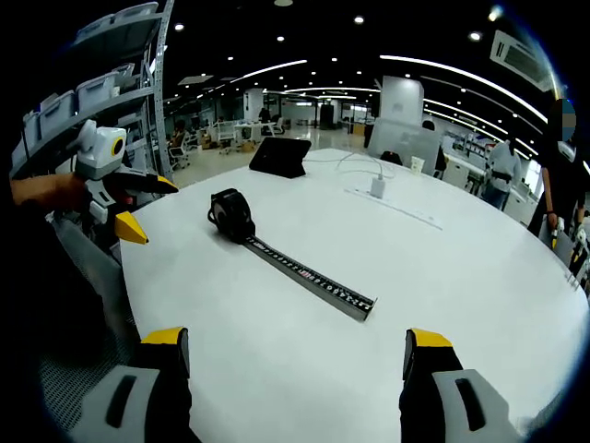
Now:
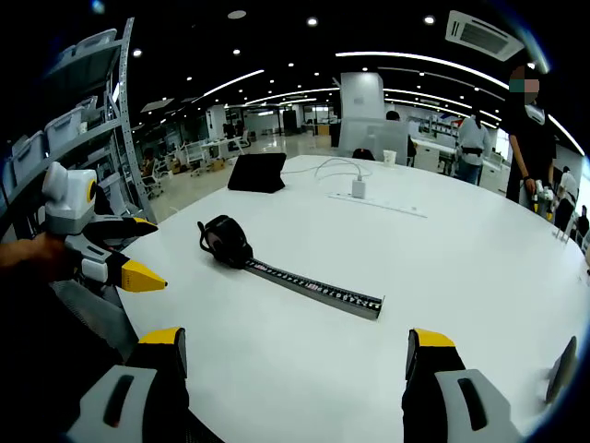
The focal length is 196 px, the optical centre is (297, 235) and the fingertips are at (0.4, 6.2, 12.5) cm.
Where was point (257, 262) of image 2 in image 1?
[257, 240]
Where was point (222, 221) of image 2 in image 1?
[230, 193]
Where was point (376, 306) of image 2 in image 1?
[366, 307]
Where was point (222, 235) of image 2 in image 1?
[227, 208]
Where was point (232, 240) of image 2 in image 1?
[236, 214]
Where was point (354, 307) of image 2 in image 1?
[343, 304]
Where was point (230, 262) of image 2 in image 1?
[231, 235]
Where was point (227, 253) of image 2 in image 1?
[229, 225]
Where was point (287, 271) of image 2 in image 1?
[283, 254]
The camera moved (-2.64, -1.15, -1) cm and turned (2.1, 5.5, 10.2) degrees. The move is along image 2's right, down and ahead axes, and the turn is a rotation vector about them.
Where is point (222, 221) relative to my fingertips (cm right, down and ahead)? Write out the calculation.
In image 1: (230, 193)
Lens distortion: small
Corrected for the turn = (230, 193) rotated by (-2.1, -5.5, -10.2) degrees = (203, 214)
Shift in x = 203 - 222 = -19 px
Pixels from centre = 203 - 297 = -94 px
Depth = (focal length * move right - pixels from centre * move ahead) / shift = (196 * (-2.64) - (-94) * (-1)) / (-19) = (-517.44 - 94) / (-19) = -611.44 / (-19) = 32.2 cm
Right of the camera ≈ -12.9 cm
Down from the camera ≈ -2.5 cm
From the fingertips = (right, down, depth) - fingertips = (-12.9, -2.5, 32.2) - (0.4, 6.2, 12.5) = (-13.3, -8.7, 19.7) cm
Between the fingers? no
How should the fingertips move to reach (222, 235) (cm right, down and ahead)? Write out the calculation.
In image 1: (227, 208)
Lens distortion: small
Corrected for the turn = (227, 208) rotated by (-2.1, -5.5, -10.2) degrees = (202, 229)
Shift in x = 202 - 222 = -20 px
Pixels from centre = 202 - 297 = -95 px
Depth = (focal length * move right - pixels from centre * move ahead) / shift = (196 * (-2.64) - (-95) * (-1)) / (-20) = (-517.44 - 95) / (-20) = -612.44 / (-20) = 30.6 cm
Right of the camera ≈ -12.3 cm
Down from the camera ≈ 0.1 cm
From the fingertips = (right, down, depth) - fingertips = (-12.3, 0.1, 30.6) - (0.4, 6.2, 12.5) = (-12.7, -6.1, 18.1) cm
Between the fingers? no
